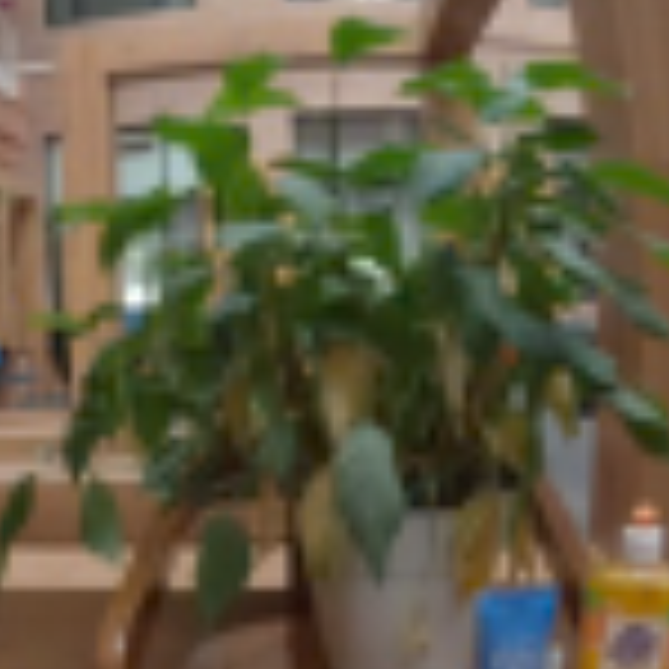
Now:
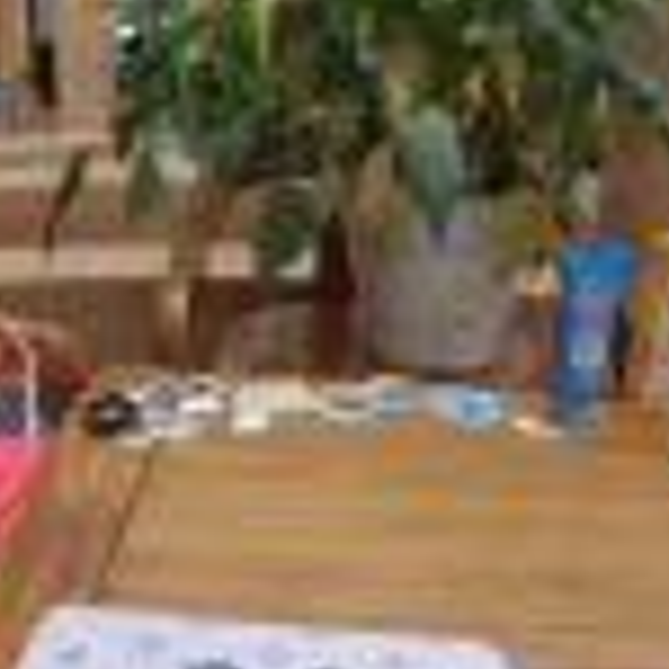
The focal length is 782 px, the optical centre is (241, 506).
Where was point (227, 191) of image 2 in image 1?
[180, 514]
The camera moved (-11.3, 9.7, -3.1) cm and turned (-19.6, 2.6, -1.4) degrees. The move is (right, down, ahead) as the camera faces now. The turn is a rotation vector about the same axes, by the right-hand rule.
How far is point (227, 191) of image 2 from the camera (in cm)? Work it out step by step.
In image 1: (180, 514)
Lens distortion: too large to triangulate
Depth by eye ≈ 112.3 cm
